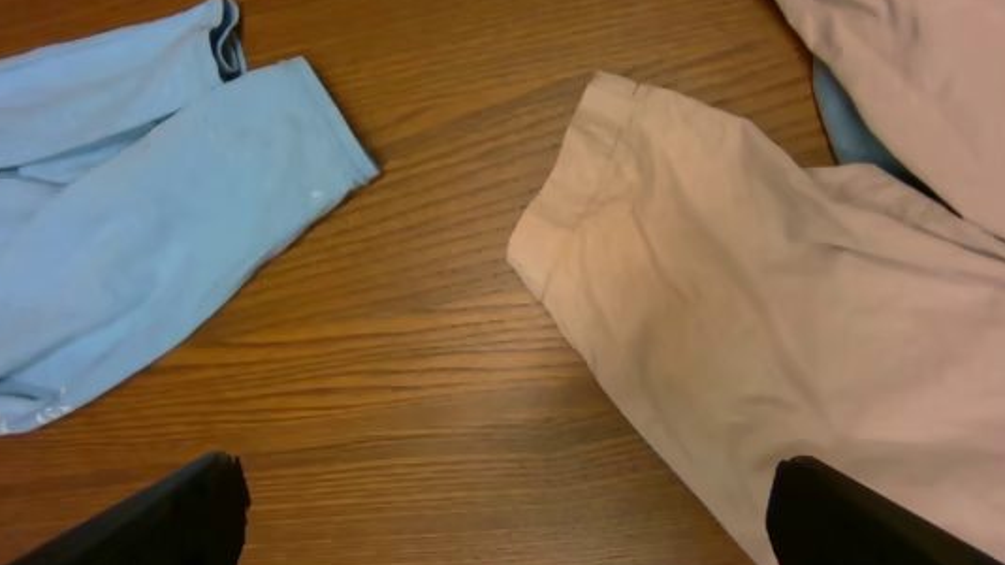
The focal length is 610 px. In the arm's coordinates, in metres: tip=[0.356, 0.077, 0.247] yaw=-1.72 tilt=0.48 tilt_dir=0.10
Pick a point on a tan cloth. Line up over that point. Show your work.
Tan cloth: pixel (919, 4)
Spot straight below the gripper: (566, 342)
Offset right in the picture ≈ 0.170 m
Offset up in the picture ≈ 0.166 m
Picture right, in the arm's axes = (cos(yaw), sin(yaw)) = (cos(-1.72), sin(-1.72)) = (-0.149, -0.989)
Picture up, in the arm's axes = (-sin(yaw), cos(yaw)) = (0.989, -0.149)
Move = offset right · picture right + offset up · picture up = 0.170 · (-0.149, -0.989) + 0.166 · (0.989, -0.149) = (0.139, -0.193) m
Target = tip + move = (0.356, 0.077) + (0.139, -0.193) = (0.495, -0.116) m
Length of the move = √(0.139² + (-0.193)²) = 0.238 m
Lined up already (within 0.02 m)? 0.238 ≥ 0.02, so no
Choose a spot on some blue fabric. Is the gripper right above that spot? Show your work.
Blue fabric: pixel (121, 177)
Spot straight below the gripper: (566, 342)
Offset right in the picture ≈ -0.269 m
Offset up in the picture ≈ 0.097 m
Picture right, in the arm's axes = (cos(yaw), sin(yaw)) = (cos(-1.72), sin(-1.72)) = (-0.149, -0.989)
Picture up, in the arm's axes = (-sin(yaw), cos(yaw)) = (0.989, -0.149)
Move = offset right · picture right + offset up · picture up = -0.269 · (-0.149, -0.989) + 0.097 · (0.989, -0.149) = (0.136, 0.252) m
Target = tip + move = (0.356, 0.077) + (0.136, 0.252) = (0.492, 0.329) m
Length of the move = √(0.136² + 0.252²) = 0.286 m
Lined up (within 0.02 m)? 0.286 ≥ 0.02, so no
